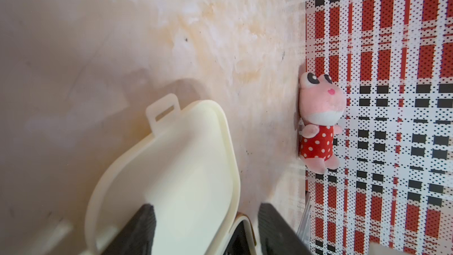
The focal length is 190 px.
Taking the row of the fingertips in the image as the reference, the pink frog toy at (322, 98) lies above it.
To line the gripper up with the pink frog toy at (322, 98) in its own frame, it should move 241 mm to the right and 73 mm down.
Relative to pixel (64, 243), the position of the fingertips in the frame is higher.
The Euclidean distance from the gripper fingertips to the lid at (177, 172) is 37 mm.
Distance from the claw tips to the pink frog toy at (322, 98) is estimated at 385 mm.
